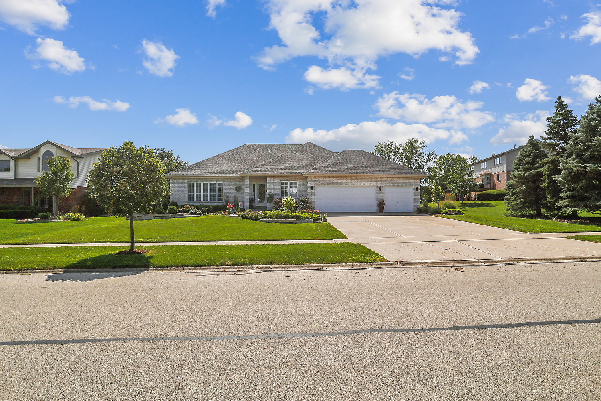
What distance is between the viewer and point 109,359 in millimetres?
3590

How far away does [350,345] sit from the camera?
385 centimetres

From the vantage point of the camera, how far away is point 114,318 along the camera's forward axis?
4.82 meters

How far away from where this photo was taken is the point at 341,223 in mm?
18750

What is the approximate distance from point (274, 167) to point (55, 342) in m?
24.1

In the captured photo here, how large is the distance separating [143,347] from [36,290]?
428cm

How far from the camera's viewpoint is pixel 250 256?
958 cm

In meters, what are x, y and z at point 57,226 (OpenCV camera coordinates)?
(-14.84, 1.61, 19.20)

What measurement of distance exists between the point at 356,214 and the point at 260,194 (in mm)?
8799

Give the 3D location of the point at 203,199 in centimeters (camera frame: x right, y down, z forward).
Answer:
(-845, -12, 2728)

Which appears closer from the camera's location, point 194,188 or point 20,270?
point 20,270

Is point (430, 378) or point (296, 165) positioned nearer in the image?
point (430, 378)

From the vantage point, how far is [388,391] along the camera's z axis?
294 cm

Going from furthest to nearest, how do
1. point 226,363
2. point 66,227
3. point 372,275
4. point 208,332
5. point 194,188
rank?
point 194,188 > point 66,227 > point 372,275 > point 208,332 > point 226,363

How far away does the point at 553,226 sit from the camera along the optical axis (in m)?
16.4

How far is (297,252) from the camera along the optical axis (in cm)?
1016

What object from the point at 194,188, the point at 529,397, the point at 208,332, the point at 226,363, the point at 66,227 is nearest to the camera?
the point at 529,397

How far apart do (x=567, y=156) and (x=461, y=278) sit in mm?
21315

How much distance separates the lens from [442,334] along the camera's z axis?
4.10 meters

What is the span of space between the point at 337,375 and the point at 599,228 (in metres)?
19.2

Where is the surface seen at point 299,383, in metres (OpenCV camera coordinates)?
(-0.01, 1.80, 3.08)

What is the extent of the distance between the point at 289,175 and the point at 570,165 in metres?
18.9

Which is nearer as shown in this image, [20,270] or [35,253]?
[20,270]
